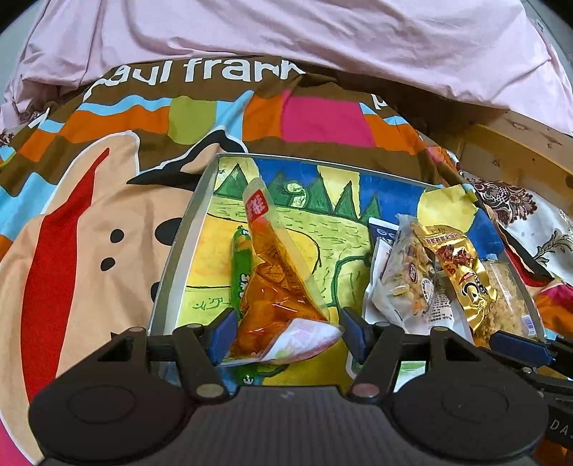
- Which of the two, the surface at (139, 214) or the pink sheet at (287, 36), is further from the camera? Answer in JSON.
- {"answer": "pink sheet at (287, 36)"}
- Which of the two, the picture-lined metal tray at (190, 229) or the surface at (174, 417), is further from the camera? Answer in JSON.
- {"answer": "picture-lined metal tray at (190, 229)"}
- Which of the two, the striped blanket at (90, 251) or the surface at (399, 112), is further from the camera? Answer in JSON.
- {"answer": "surface at (399, 112)"}
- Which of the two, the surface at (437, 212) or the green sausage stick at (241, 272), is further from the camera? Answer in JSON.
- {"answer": "surface at (437, 212)"}
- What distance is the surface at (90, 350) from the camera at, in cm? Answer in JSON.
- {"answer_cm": 13.6}
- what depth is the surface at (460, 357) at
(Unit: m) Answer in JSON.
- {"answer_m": 0.073}
